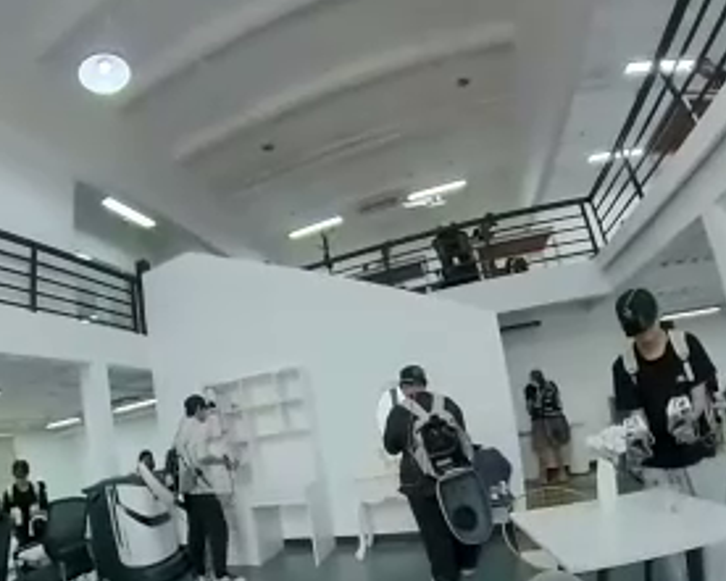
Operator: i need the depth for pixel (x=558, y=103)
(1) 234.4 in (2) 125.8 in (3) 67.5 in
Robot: (1) 234.4 in
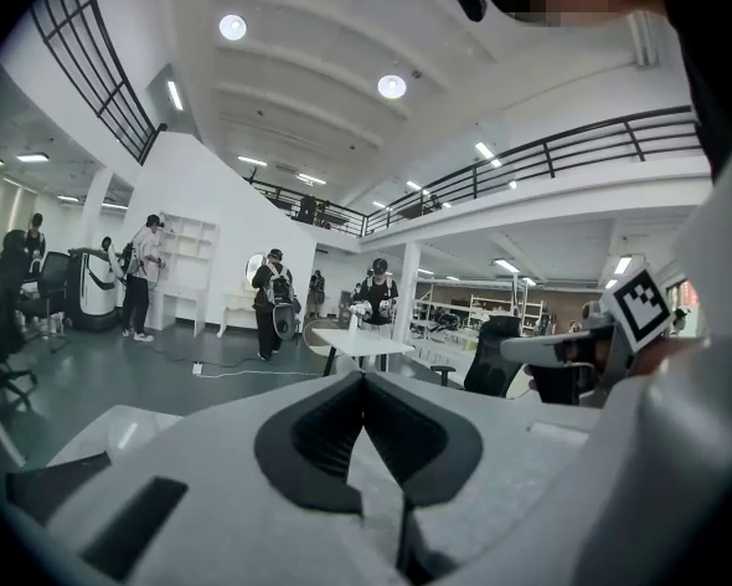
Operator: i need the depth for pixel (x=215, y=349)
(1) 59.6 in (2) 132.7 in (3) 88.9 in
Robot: (3) 88.9 in
